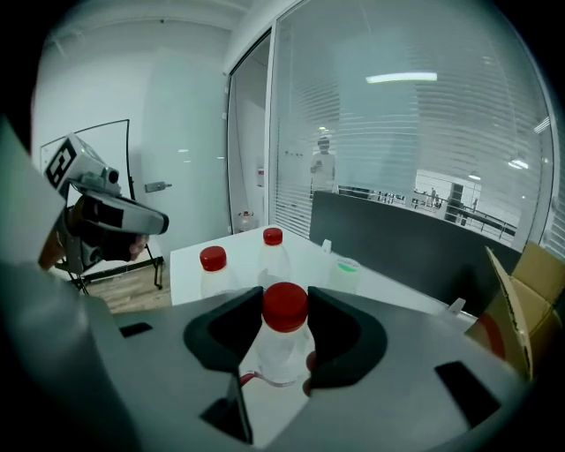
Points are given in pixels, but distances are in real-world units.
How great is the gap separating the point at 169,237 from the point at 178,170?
2.230 ft

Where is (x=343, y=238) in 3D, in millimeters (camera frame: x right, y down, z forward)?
(236, 67, 495)

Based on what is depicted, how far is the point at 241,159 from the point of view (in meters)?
1.759

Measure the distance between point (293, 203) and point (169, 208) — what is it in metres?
1.226

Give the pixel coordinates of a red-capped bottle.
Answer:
(285, 349)

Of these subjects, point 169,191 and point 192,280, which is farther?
point 169,191

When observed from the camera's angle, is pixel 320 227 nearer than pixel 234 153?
Yes

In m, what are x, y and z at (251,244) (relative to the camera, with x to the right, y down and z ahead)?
(-0.153, 0.104, 0.608)

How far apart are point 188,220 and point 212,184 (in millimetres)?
483

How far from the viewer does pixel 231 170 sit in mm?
1573

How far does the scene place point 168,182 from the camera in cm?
101.2

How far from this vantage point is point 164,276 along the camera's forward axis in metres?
1.163

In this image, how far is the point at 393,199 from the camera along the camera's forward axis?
39.0 centimetres

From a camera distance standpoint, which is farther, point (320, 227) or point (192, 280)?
point (320, 227)

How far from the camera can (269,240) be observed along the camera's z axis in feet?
0.684

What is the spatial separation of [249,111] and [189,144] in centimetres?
111.8

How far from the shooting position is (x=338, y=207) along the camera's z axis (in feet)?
1.598

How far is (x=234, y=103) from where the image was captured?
142.7 centimetres
